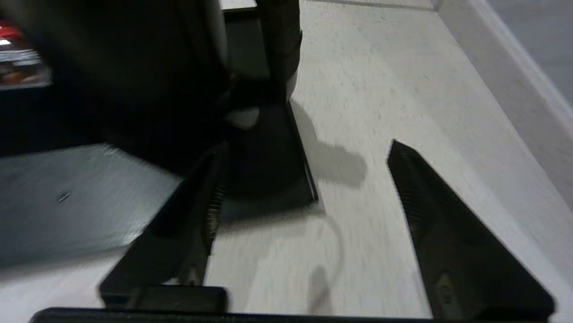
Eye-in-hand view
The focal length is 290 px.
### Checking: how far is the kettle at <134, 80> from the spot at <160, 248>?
Approximately 16.0 centimetres.

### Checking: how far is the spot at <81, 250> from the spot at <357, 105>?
Approximately 28.6 centimetres.

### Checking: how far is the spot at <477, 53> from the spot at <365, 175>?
Approximately 23.2 centimetres.

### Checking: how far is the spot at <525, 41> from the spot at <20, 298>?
Approximately 51.6 centimetres.

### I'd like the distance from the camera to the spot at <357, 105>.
Its depth is about 31.7 centimetres.

